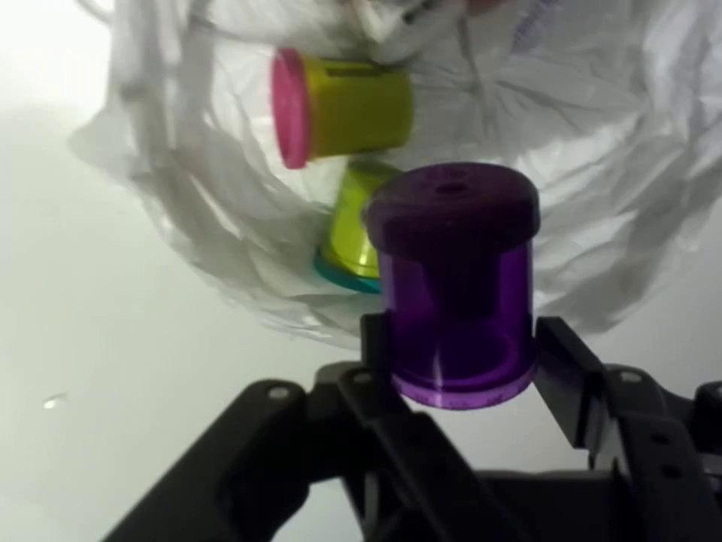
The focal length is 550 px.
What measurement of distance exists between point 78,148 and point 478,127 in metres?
0.192

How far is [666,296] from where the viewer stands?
0.392m

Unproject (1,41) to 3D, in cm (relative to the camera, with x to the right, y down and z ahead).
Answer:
(-15.0, -9.6, 23.2)

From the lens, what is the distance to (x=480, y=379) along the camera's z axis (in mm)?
152

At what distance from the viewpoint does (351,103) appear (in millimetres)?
227

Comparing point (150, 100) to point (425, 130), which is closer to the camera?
point (150, 100)

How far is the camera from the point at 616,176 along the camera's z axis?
11.67 inches

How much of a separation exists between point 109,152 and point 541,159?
21.4 cm

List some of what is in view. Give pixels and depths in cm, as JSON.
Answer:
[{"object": "pink-lidded tub", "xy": [358, 110], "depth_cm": 23.0}, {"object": "purple container", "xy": [454, 285], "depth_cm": 14.5}, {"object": "green-lidded tub", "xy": [353, 232], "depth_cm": 25.4}]

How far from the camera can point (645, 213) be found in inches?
12.19

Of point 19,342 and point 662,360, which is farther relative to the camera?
point 662,360

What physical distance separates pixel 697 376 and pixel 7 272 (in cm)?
50.0

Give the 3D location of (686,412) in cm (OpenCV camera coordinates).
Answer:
(7.2, 3.1, 12.1)

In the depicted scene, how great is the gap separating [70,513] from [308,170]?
32.0cm

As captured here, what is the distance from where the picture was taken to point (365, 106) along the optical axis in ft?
0.757

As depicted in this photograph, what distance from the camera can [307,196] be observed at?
28.0cm

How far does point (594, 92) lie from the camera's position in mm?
275
